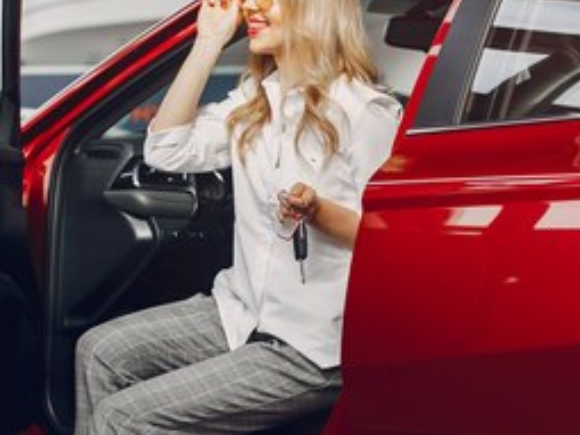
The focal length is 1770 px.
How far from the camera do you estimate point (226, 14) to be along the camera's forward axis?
3046 mm

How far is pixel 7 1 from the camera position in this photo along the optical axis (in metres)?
3.40

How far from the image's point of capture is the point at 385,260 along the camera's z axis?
263 centimetres

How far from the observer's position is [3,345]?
3.14 metres

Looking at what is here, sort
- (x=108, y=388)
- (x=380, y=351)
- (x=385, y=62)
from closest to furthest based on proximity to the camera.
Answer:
1. (x=380, y=351)
2. (x=108, y=388)
3. (x=385, y=62)

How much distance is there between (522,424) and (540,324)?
15 cm

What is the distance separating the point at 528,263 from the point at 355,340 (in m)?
0.31

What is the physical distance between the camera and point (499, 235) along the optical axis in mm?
2531

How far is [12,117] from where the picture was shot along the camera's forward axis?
337cm

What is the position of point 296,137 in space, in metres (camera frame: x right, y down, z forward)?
(0.01, -0.13, 2.94)

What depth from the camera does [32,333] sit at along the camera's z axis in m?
3.24

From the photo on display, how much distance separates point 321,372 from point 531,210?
55cm

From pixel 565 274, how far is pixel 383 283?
29 cm

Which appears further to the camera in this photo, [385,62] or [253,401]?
[385,62]

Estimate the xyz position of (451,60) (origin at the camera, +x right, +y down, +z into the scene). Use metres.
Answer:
(0.25, -0.24, 2.74)

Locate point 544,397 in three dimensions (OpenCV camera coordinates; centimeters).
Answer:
(35, 25, 250)

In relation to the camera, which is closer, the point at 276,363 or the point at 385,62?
the point at 276,363

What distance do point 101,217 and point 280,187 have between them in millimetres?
622

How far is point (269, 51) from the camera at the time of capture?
306cm

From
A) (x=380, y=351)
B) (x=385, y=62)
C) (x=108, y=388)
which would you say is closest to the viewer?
(x=380, y=351)

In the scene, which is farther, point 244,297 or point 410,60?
point 410,60

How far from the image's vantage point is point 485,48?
107 inches

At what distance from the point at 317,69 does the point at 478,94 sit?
382 millimetres
